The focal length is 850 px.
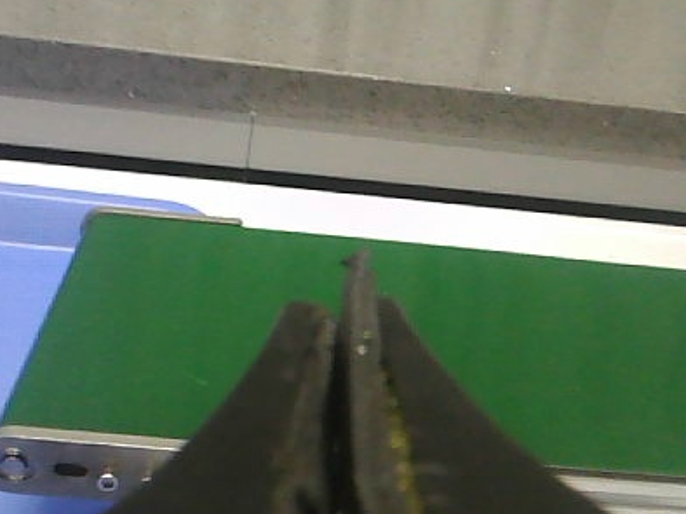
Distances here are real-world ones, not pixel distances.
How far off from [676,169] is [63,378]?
470 millimetres

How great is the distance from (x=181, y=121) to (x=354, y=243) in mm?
210

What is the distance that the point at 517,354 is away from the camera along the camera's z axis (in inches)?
15.17

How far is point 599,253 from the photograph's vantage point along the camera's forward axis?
59.3 centimetres

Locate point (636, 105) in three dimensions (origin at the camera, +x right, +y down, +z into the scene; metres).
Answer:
(0.203, -0.105, 0.586)

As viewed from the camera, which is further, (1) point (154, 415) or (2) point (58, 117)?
(2) point (58, 117)

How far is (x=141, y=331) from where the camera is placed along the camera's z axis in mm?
365

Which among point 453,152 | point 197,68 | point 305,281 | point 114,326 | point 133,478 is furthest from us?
point 453,152

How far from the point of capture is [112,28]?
0.589 m

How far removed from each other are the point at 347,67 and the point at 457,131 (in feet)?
0.298

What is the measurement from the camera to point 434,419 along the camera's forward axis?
85 millimetres

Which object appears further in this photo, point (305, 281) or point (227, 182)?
point (227, 182)

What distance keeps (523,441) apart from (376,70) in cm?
32.0

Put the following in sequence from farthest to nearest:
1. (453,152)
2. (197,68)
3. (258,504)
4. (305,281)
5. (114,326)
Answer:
(453,152), (197,68), (305,281), (114,326), (258,504)

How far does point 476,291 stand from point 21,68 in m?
0.344

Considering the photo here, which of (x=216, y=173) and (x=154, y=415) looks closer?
(x=154, y=415)

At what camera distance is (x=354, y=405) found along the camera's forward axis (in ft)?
0.308

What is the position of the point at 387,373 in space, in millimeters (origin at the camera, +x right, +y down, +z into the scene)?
(5, 12, 95)

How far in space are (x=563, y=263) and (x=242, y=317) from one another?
176mm

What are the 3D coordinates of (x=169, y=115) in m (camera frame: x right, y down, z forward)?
(-0.121, -0.098, 0.590)

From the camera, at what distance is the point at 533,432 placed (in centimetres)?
34.6

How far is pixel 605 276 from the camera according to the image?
0.448m

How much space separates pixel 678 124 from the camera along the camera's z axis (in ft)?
1.968
